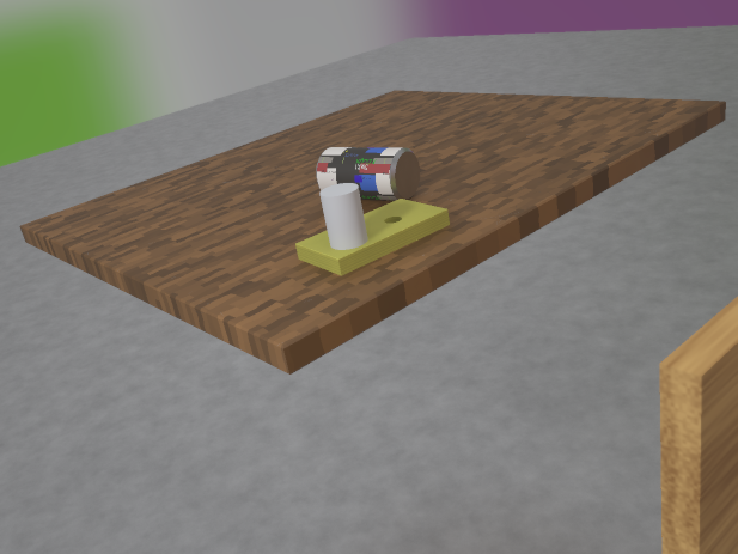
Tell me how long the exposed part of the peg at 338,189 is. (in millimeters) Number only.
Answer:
59
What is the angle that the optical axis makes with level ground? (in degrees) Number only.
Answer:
24
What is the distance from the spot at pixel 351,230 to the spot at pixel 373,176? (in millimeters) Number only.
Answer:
168
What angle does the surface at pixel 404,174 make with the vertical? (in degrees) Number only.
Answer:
0
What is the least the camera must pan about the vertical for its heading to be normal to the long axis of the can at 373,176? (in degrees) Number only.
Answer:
34
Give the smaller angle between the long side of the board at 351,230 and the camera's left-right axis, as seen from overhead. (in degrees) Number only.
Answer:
38
